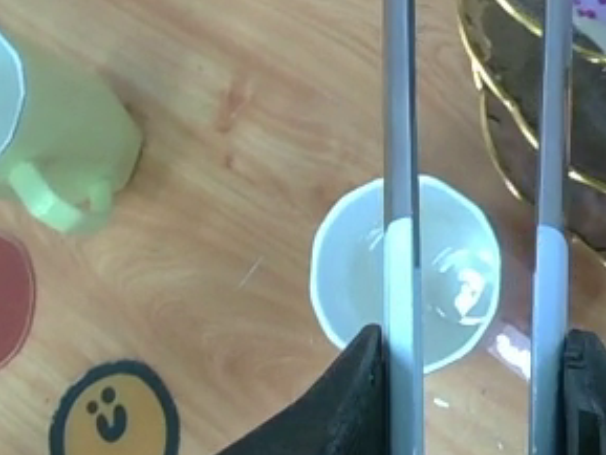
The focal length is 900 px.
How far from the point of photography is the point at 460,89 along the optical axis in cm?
49.2

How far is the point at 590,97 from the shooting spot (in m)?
0.338

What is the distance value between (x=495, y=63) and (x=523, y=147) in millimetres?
110

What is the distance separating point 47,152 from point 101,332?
0.127m

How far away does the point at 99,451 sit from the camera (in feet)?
1.817

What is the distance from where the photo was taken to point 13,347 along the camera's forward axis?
58.8 cm

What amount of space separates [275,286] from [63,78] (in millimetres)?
152

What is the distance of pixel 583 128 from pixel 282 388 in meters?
0.248

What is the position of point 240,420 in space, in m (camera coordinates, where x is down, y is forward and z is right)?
(0.106, 0.519, -0.031)

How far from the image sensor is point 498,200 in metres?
0.470

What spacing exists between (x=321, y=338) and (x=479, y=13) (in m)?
0.225

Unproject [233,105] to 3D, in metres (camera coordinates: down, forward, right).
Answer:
(-0.071, 0.547, -0.036)

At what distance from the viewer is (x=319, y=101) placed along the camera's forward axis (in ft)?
1.720

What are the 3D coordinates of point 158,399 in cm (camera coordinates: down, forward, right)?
(9.7, 54.2, -7.7)

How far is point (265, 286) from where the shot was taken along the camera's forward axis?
1.719 feet

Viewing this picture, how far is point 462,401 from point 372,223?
5.13 inches

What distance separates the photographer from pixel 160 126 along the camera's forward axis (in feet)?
1.859

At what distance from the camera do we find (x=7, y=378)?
58.8 cm
